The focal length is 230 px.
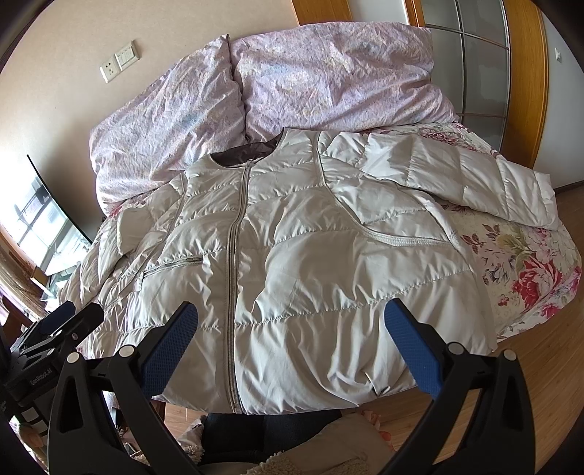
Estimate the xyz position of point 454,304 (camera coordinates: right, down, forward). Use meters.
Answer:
(0.146, 0.060, 0.156)

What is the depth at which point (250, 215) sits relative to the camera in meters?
0.321

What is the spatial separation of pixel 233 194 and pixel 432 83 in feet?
2.017

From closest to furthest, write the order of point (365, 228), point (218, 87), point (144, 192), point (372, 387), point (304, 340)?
point (372, 387) → point (304, 340) → point (365, 228) → point (218, 87) → point (144, 192)

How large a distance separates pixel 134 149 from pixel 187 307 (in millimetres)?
695

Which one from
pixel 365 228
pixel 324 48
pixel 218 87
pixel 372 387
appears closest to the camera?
pixel 372 387

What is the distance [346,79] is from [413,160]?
27.4cm

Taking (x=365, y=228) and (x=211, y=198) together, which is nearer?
(x=365, y=228)

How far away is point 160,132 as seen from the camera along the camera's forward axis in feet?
1.676

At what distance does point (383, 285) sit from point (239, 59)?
610 millimetres

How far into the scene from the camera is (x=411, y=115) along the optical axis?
1.465 ft

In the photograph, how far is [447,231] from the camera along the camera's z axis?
0.688ft

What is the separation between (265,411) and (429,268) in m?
0.211

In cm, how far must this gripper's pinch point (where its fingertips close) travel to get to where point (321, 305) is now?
8.9

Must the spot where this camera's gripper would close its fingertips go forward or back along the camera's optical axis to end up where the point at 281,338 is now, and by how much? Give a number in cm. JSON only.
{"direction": "forward", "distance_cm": 6.4}

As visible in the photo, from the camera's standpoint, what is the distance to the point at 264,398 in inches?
6.62

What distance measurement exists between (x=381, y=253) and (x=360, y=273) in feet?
0.105

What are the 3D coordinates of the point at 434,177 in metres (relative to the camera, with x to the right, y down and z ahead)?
(0.210, -0.089, 0.273)

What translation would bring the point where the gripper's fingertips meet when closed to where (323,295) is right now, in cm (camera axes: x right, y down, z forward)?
(3.0, 1.9, 8.3)

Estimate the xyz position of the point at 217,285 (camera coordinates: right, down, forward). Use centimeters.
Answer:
(-8.7, 5.7, 25.0)

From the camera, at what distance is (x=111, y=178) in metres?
0.551

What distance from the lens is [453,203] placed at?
0.919 ft

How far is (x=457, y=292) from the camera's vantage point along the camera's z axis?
161mm

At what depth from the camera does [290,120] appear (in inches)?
19.53

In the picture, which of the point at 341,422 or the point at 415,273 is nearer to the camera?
the point at 415,273

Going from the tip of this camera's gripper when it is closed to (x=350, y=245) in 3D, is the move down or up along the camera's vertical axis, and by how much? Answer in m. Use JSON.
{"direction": "up", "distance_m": 0.028}

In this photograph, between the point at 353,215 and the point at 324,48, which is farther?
the point at 324,48
